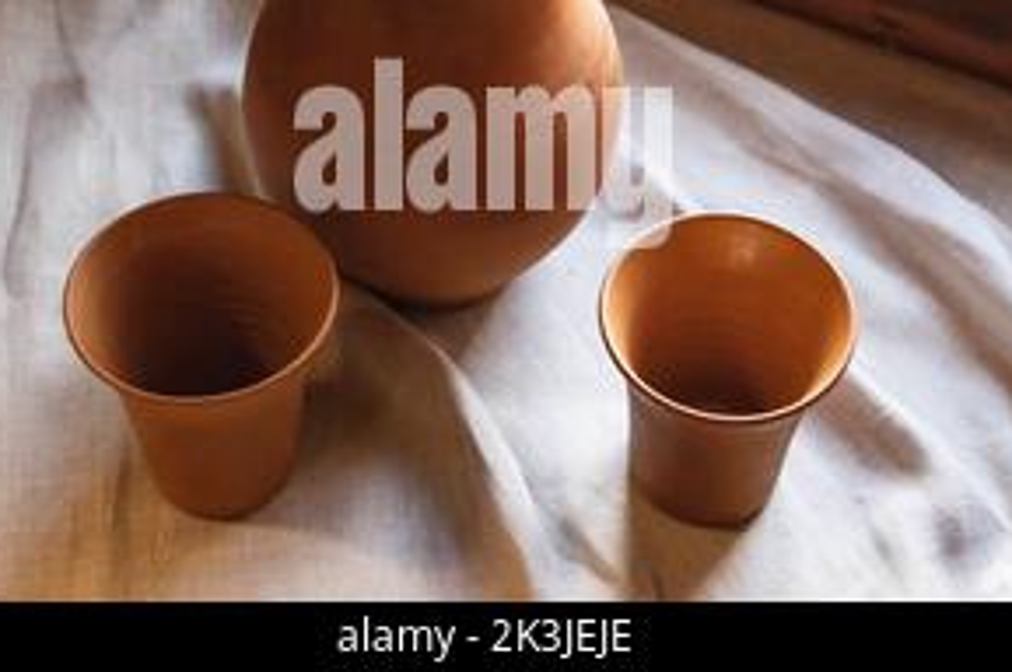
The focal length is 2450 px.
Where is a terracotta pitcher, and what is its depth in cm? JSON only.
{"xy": [425, 8], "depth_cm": 78.2}
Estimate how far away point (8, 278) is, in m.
0.888
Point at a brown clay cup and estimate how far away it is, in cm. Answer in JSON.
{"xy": [208, 341], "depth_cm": 85.3}
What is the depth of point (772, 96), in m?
0.968
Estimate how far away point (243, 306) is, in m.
0.844
